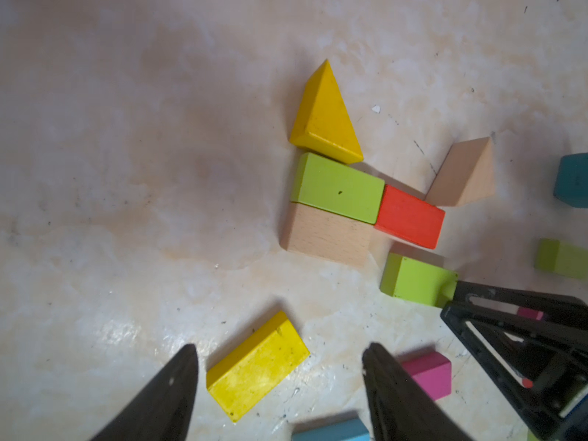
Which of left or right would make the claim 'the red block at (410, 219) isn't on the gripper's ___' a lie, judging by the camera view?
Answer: right
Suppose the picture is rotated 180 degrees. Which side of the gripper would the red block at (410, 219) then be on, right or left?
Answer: left
